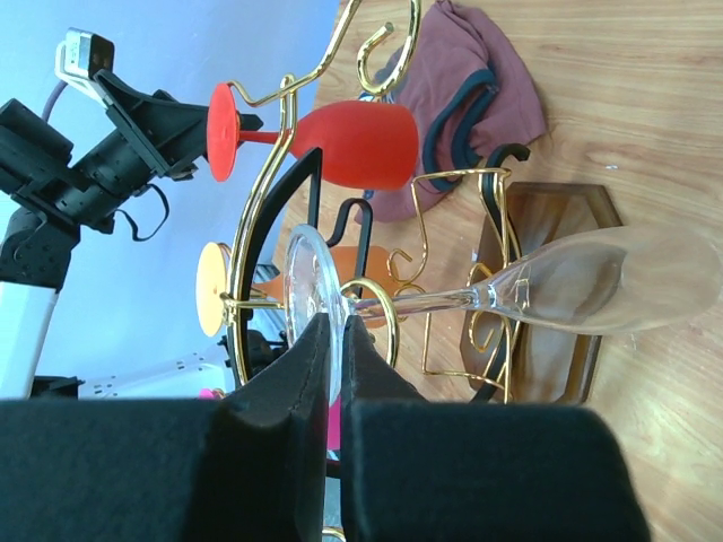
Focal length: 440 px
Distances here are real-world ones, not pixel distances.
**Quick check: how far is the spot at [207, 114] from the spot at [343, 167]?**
137 millimeters

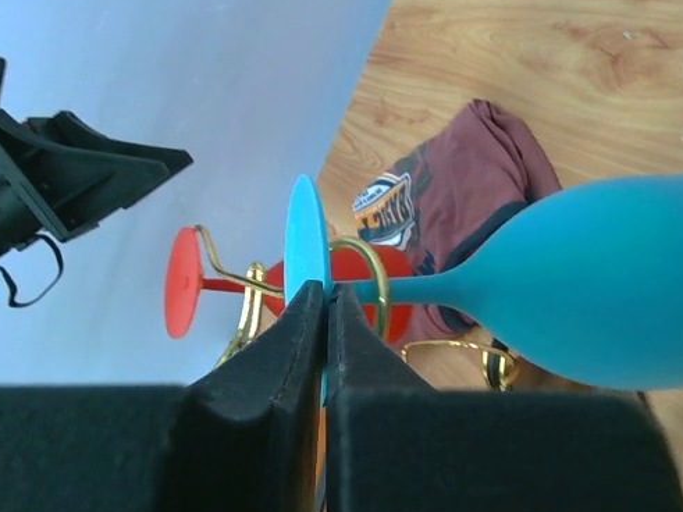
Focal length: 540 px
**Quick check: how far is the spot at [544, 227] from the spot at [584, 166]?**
314 millimeters

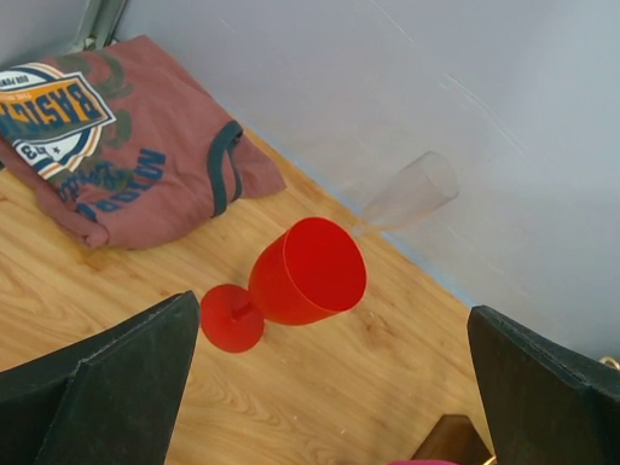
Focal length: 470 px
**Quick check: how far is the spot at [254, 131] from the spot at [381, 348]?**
335 millimeters

